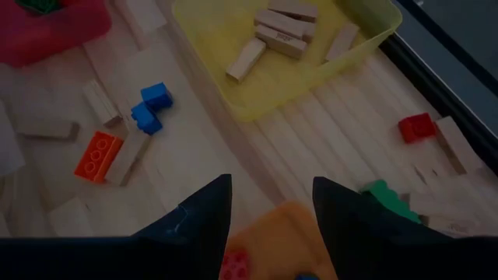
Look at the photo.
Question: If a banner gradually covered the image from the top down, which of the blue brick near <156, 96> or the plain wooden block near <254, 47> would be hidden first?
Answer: the plain wooden block

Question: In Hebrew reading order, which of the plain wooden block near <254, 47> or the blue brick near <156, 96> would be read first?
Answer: the plain wooden block

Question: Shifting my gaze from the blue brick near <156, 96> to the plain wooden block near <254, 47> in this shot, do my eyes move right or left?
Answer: right

